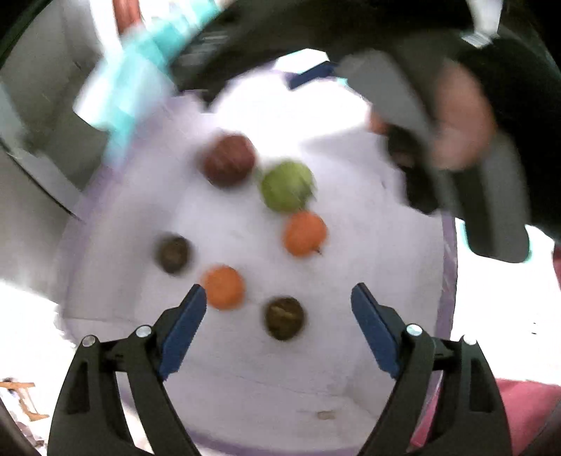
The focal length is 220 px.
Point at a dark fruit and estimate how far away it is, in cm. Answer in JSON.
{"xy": [284, 317], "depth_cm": 18.0}
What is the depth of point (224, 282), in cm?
18.2
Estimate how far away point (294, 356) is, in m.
0.187
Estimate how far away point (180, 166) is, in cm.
19.7
